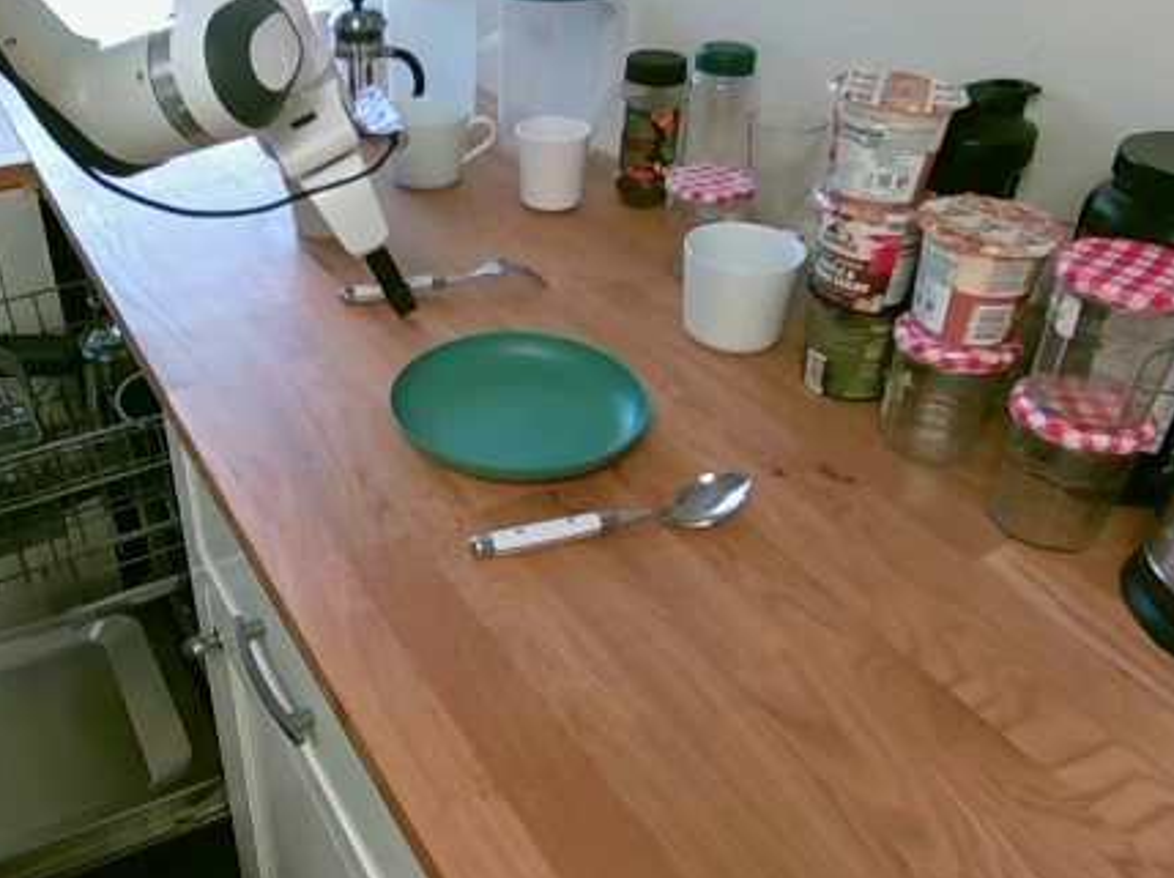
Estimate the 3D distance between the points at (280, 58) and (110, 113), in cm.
12.5
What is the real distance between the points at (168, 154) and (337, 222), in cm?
13.6
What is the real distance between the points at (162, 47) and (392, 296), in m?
0.294
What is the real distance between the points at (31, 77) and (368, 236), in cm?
26.4
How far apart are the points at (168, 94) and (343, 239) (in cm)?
17.4
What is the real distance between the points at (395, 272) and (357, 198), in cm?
10.5
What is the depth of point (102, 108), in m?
0.748
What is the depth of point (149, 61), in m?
0.727
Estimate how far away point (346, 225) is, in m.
0.831
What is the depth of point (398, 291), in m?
0.929
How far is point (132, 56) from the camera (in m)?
0.734
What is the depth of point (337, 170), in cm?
81.6
